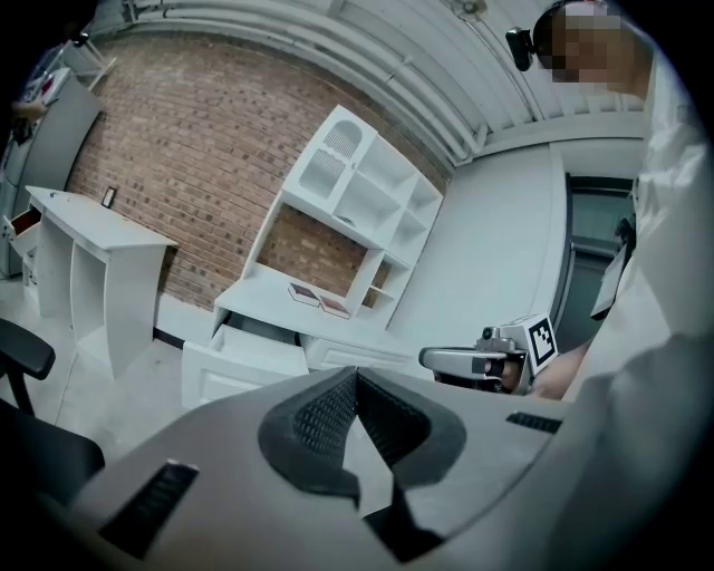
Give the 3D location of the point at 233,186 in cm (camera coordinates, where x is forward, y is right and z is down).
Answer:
(86.1, -79.8, -64.2)

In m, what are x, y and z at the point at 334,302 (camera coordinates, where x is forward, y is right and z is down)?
(1.178, -0.159, 0.123)

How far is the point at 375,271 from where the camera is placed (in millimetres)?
1073

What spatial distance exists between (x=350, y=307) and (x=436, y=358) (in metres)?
1.001

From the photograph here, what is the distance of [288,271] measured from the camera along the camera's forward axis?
3.739ft

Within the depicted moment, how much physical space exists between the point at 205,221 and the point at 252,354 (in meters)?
0.917

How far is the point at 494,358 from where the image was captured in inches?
6.07

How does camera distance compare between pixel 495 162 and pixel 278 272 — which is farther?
pixel 495 162

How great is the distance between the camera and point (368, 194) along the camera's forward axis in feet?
3.604

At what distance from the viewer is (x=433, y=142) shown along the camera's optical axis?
1.348 meters

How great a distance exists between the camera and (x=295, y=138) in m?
0.935

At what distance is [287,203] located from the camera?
979 millimetres

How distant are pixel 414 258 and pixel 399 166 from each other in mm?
692

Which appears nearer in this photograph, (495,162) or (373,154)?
(373,154)

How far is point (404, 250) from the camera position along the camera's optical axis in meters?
1.312

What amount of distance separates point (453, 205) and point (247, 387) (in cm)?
197.3

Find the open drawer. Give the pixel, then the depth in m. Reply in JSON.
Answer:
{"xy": [240, 355], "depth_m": 0.551}

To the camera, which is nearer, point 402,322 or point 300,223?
point 300,223
